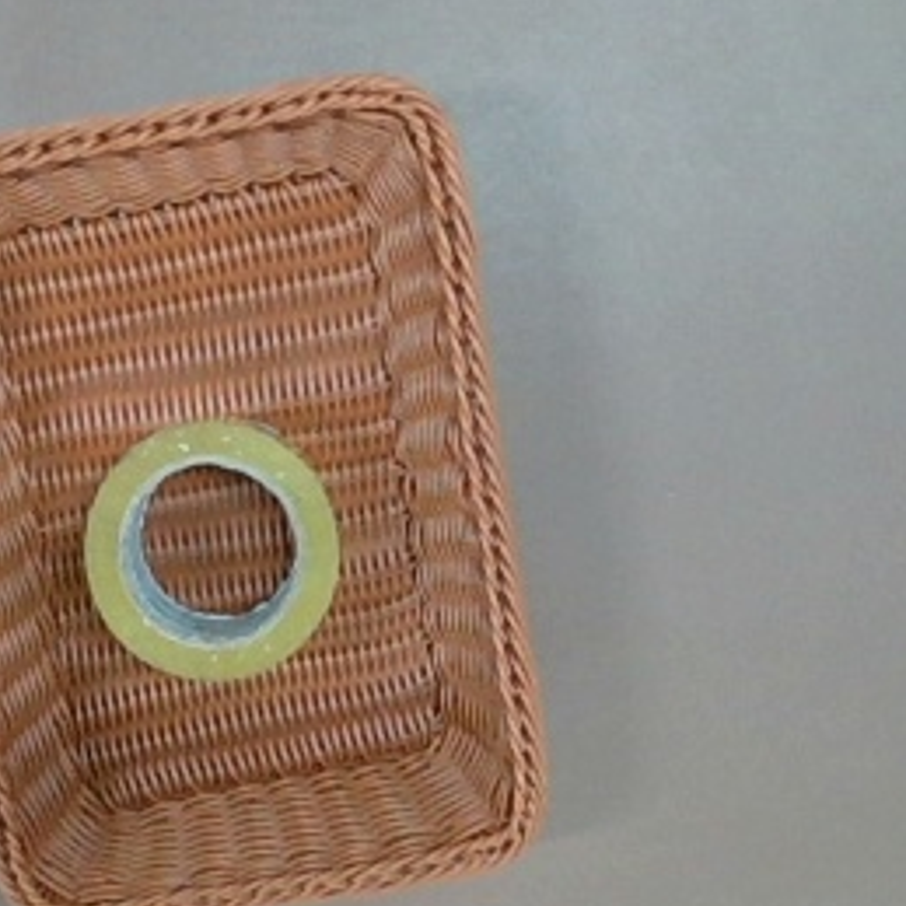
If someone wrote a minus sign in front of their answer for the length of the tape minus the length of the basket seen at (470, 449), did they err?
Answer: no
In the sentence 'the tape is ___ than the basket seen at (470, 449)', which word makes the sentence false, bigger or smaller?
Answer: bigger
